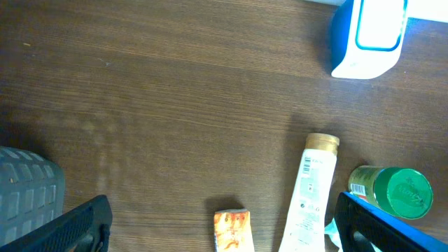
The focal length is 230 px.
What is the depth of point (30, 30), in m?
0.364
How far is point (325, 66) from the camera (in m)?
0.408
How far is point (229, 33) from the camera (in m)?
0.398
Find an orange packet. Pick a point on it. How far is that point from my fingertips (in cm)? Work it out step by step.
Where the fingertips would meet: at (222, 206), depth: about 9.5 cm
Orange packet: at (234, 241), depth: about 32.7 cm
Forward = object depth - fingertip depth = 32.7 - 9.5 = 23.2 cm
Right of the fingertips: about 1.4 cm
Down from the fingertips: about 13.2 cm
Distance = sqrt(forward^2 + right^2 + down^2) = sqrt(23.2^2 + 1.4^2 + 13.2^2) = 26.7 cm
